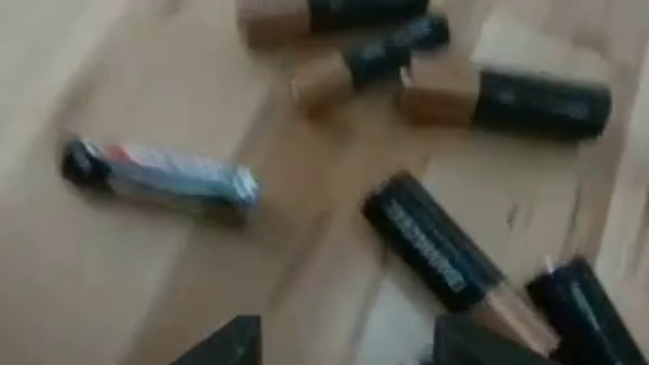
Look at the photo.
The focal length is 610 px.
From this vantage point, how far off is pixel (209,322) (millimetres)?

Close to 130 millimetres.

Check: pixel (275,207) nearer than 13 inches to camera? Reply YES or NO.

YES

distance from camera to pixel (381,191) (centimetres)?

13.8 centimetres or so.

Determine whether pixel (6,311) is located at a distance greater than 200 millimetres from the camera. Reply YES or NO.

NO

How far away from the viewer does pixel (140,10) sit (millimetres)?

Maybe 163 millimetres.

